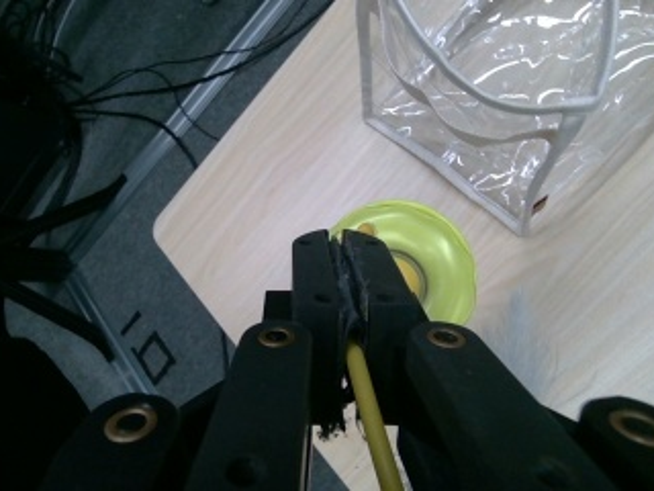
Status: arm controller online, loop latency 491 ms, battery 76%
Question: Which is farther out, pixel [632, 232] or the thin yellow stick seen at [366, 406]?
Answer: Pixel [632, 232]

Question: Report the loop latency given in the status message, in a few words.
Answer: 491 ms

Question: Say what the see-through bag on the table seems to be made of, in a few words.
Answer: Clear plastic

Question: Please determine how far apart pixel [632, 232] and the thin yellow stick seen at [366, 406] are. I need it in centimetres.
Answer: 41.2 cm

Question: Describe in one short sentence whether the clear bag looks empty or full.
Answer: The clear bag looks empty.

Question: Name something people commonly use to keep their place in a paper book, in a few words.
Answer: A bookmark

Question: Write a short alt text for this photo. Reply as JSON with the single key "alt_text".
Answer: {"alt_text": "A black gripper above a pale wood-look table with a yellow-green round dish and a clear bag"}

